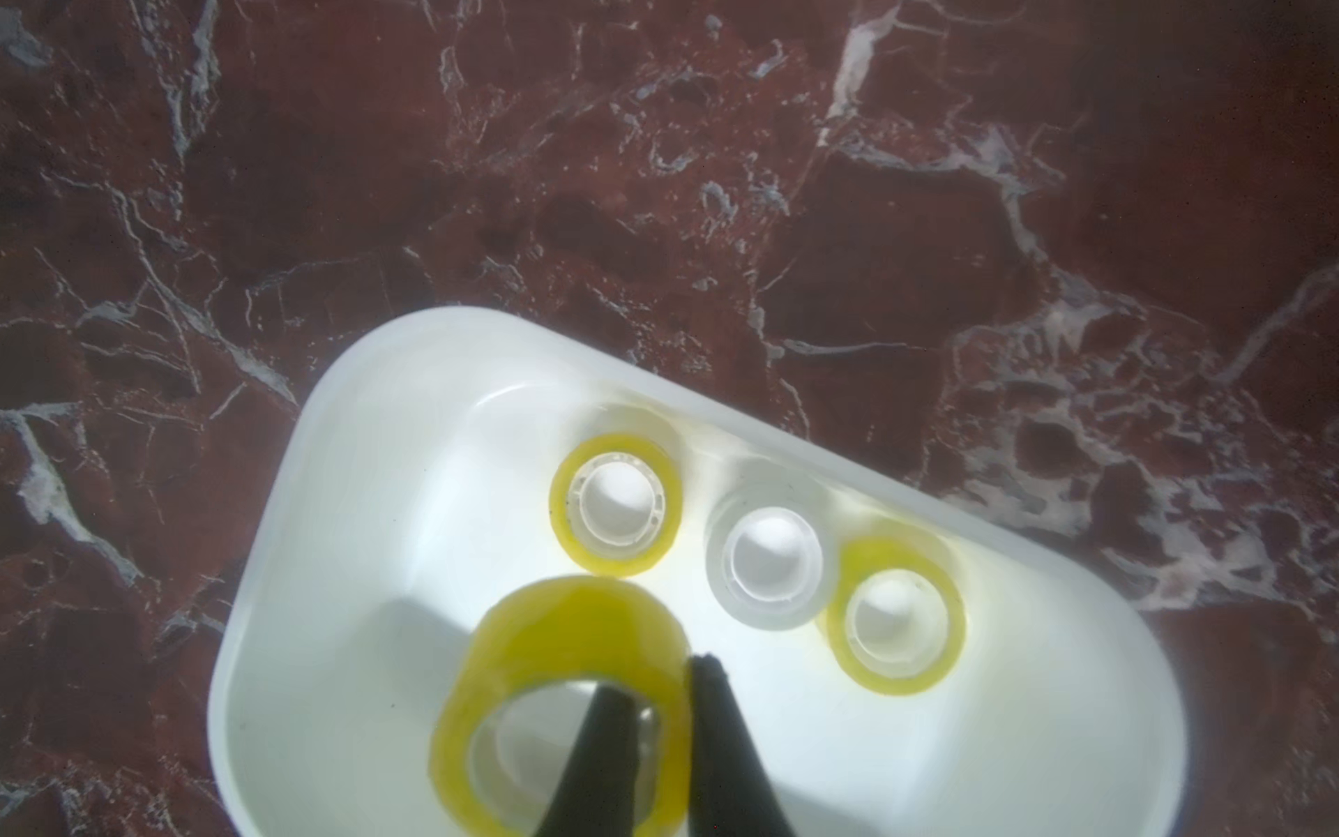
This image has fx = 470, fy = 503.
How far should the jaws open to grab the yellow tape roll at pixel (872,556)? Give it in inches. 1.9 in or so.
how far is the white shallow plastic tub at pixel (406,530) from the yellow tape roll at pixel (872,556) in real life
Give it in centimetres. Close to 17.8 cm.
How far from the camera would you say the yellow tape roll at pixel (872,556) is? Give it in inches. About 6.6 in.
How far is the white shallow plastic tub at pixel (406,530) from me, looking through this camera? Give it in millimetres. Looks like 188 mm.
